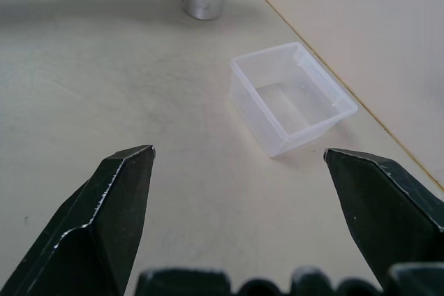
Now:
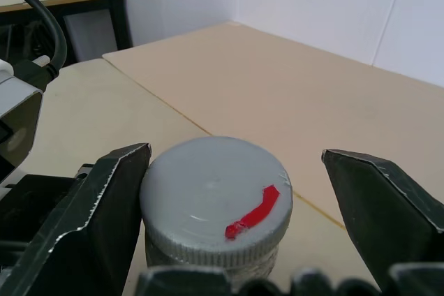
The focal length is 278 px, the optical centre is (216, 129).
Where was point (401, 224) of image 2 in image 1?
on the gripper
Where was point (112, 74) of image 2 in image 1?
out of view
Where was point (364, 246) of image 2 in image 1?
on the gripper
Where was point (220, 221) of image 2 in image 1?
out of view
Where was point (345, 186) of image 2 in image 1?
on the gripper
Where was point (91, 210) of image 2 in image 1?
on the gripper
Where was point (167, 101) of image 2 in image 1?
out of view
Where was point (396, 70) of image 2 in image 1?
out of view
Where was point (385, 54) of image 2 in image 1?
out of view
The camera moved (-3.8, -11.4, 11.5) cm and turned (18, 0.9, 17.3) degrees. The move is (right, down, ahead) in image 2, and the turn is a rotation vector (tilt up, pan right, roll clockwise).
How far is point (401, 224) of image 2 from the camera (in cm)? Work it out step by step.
Same point in image 1: it moves with the camera, so can't triangulate
Depth by eye ≈ 6.4 cm
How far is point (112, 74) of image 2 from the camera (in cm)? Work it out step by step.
Same point in image 1: out of view, so can't triangulate
Depth by eye ≈ 53.2 cm
